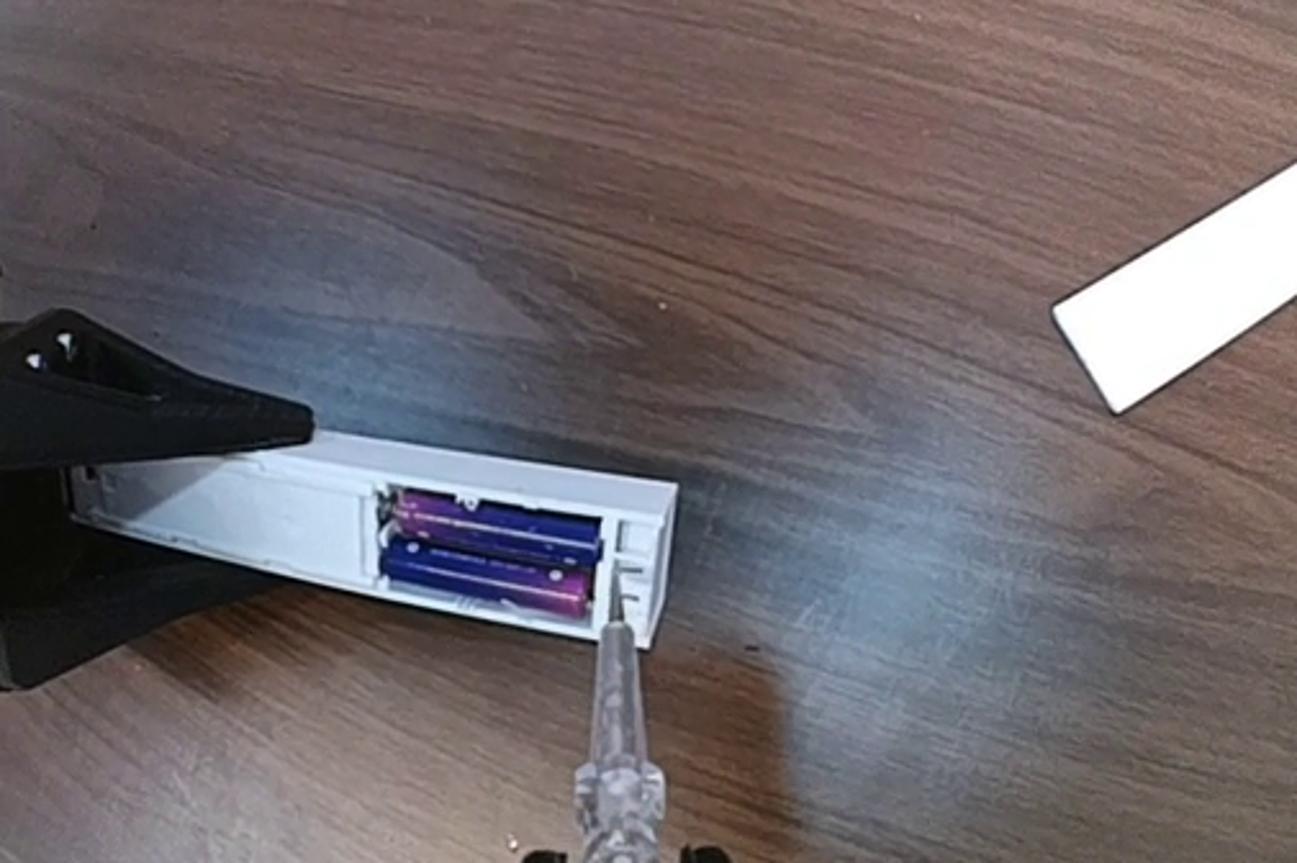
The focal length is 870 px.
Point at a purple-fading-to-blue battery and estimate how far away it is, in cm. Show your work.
Location: (550, 589)
Edge pixels: (380, 557), (590, 596)
Size in pixels = sqrt((590 - 380)^2 + (596 - 557)^2) = 214 px
Actual size ≈ 4.5 cm
Depth = focal length * actual size / size in pixels = 870 * 4.5 / 214 = 18.3 cm
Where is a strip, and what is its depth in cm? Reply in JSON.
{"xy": [1167, 312], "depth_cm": 18.1}
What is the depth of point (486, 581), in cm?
17.2
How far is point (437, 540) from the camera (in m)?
0.173
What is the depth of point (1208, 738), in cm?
15.5
